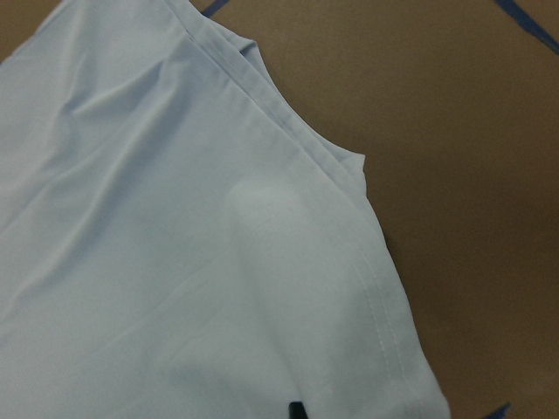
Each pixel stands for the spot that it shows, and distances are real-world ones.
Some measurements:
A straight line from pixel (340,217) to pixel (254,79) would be 141 millimetres long.
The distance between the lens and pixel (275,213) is 305 millimetres.
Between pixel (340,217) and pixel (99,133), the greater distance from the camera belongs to pixel (99,133).
